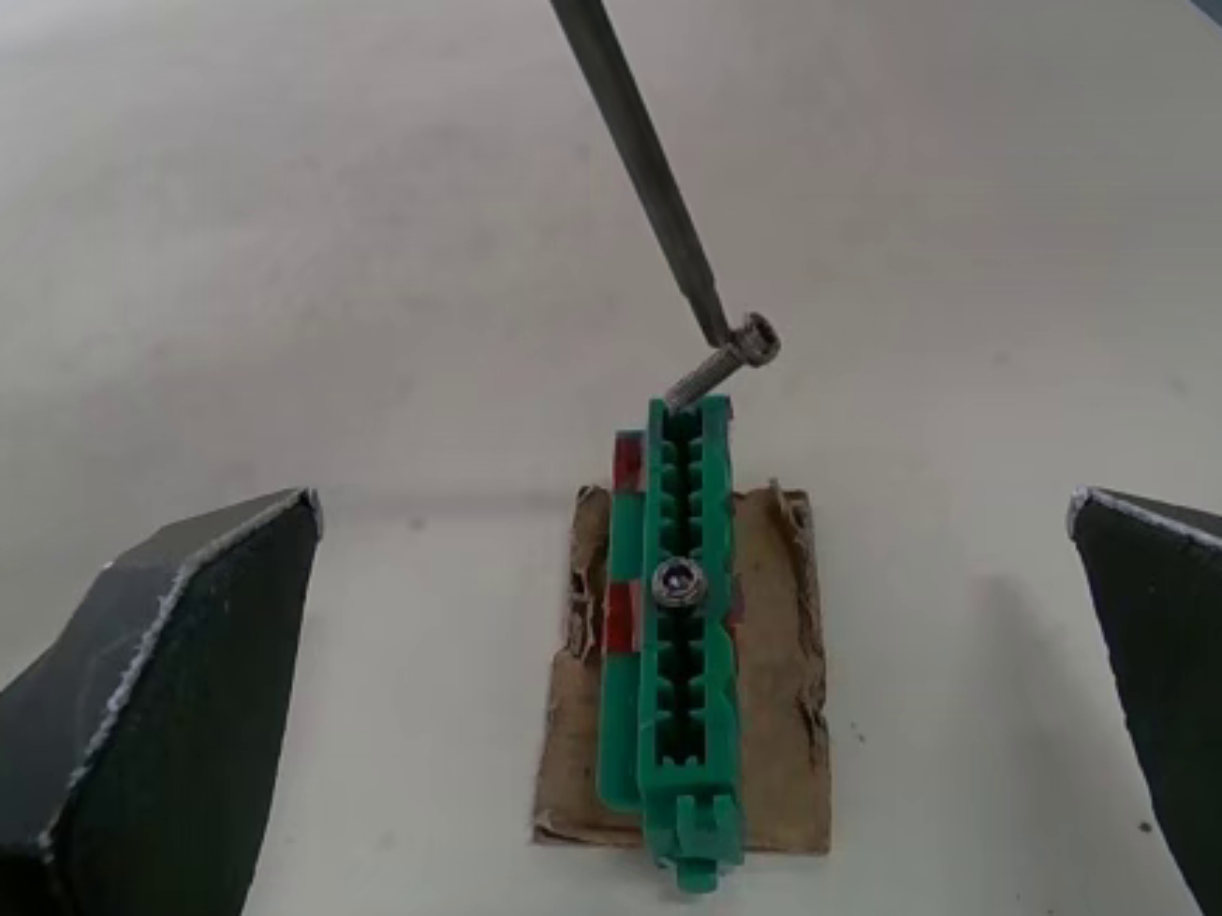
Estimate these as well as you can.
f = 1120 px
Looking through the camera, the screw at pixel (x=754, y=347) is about 11 cm away.
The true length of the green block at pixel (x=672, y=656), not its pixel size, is 5 cm.
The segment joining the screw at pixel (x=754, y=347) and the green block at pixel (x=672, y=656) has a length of 3 cm.
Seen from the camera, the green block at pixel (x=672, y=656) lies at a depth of 10 cm.
